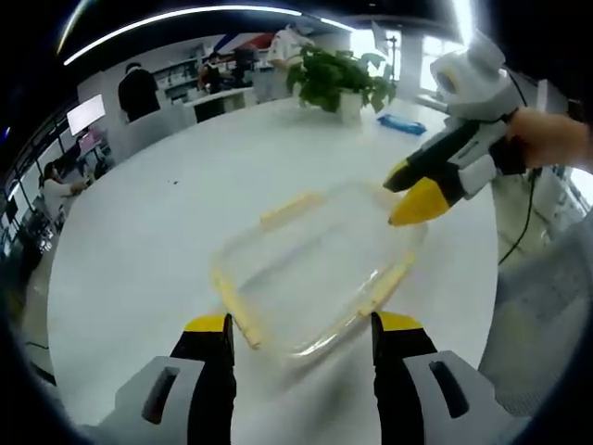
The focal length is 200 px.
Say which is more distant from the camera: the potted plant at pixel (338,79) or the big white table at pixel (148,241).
the potted plant
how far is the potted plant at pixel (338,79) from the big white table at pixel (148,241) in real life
about 0.627 metres
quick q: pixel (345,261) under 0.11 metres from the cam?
no
